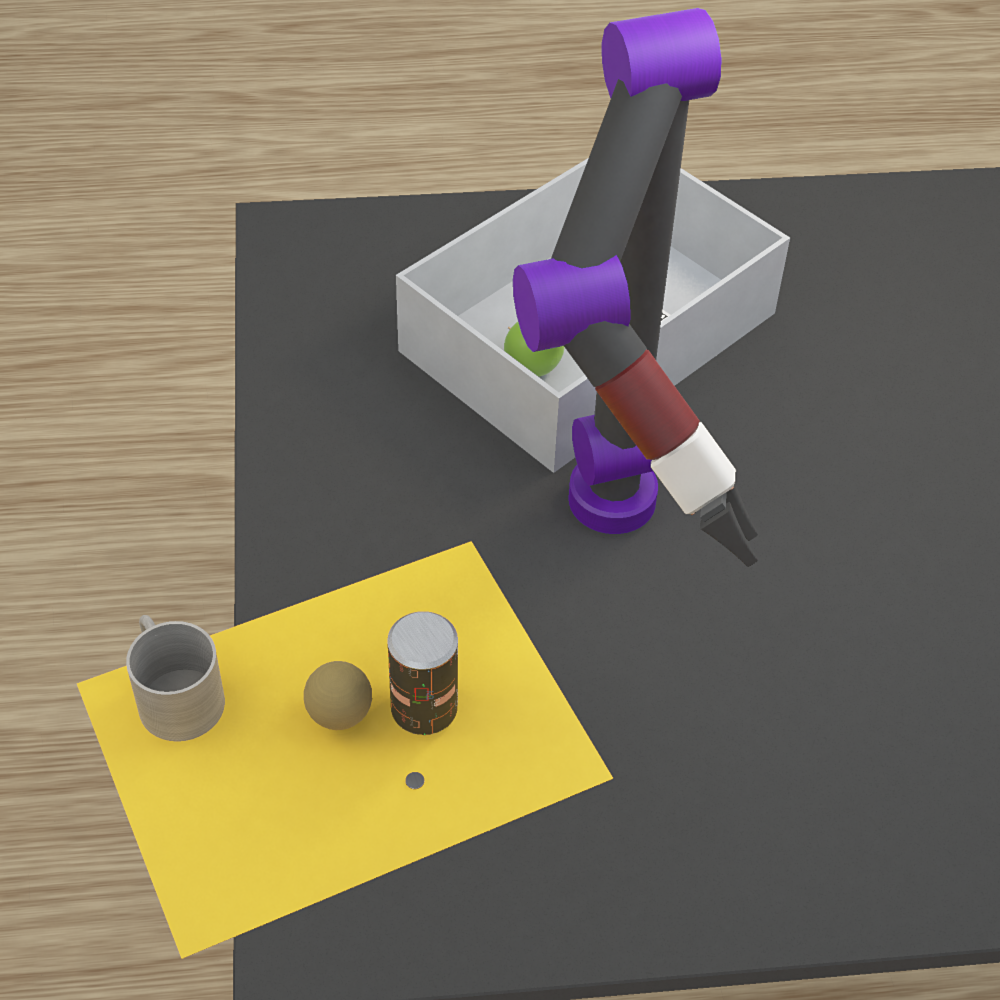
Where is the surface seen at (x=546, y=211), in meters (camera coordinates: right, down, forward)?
(0.056, -0.348, 2.026)

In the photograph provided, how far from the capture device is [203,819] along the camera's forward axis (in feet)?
5.173

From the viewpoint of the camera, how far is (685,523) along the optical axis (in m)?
1.824

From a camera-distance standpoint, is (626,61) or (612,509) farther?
(612,509)

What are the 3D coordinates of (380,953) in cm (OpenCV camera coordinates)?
(-10.6, 40.4, 149.5)

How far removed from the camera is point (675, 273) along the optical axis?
2.078 m

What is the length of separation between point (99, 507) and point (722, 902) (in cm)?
175.1

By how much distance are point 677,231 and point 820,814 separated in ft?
2.640

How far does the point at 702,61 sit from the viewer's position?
4.519 feet

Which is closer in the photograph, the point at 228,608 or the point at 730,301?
the point at 730,301

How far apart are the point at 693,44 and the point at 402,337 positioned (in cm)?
67.2

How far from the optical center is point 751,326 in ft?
6.609

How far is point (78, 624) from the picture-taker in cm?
281.9

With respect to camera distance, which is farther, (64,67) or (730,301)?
(64,67)

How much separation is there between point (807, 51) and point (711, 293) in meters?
2.244

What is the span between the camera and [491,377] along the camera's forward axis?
6.090 ft

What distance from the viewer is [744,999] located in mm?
2419
